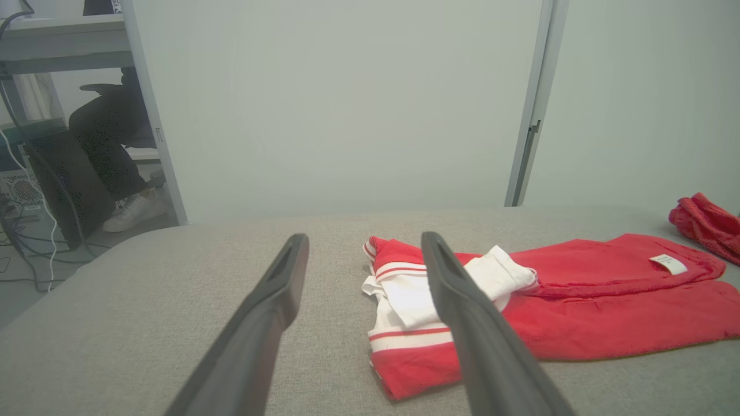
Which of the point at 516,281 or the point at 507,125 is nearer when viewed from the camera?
the point at 516,281

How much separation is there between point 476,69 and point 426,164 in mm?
266

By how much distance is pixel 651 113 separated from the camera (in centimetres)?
80.5

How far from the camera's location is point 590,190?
903mm

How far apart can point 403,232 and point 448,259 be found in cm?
35.4

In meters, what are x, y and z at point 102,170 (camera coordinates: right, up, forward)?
(-1.238, 0.237, 1.268)

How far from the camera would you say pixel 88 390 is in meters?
0.212

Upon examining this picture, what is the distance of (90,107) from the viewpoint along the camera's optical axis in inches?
44.83

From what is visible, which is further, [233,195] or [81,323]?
[233,195]

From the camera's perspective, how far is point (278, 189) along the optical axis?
0.783 m

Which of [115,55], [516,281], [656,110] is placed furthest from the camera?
[656,110]

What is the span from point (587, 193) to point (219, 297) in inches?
42.28

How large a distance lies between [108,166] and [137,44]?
996 mm

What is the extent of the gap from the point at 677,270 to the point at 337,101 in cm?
68.5

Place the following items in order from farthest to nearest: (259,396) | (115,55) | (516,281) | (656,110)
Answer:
1. (656,110)
2. (115,55)
3. (516,281)
4. (259,396)

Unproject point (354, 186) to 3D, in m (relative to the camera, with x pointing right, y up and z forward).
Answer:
(-0.042, 0.097, 0.804)

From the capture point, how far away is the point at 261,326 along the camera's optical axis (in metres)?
0.066

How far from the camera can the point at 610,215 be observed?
1.708 feet

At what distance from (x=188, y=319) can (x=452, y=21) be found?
785 millimetres

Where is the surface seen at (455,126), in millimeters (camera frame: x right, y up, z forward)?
(231, 255, 765)

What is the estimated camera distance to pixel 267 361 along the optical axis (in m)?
0.068

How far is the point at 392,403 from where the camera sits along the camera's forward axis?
209mm
